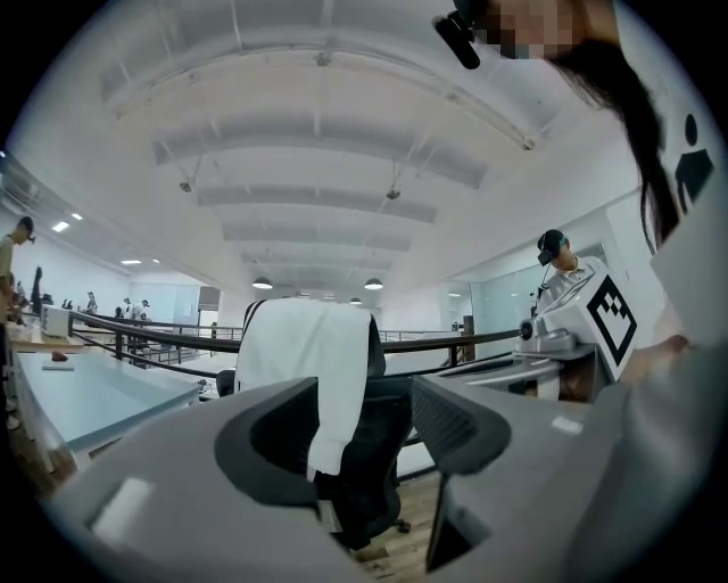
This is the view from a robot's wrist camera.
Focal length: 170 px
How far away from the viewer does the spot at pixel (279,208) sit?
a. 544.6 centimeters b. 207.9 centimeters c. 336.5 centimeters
c.

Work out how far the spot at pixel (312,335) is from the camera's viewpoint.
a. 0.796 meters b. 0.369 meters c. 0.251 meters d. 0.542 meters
c.

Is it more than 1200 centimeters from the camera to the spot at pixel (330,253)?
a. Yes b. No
b.

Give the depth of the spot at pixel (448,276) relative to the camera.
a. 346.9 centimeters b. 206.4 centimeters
a.

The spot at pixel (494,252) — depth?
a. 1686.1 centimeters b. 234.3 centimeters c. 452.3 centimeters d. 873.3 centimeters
b.

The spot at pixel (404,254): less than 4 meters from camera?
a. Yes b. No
b.

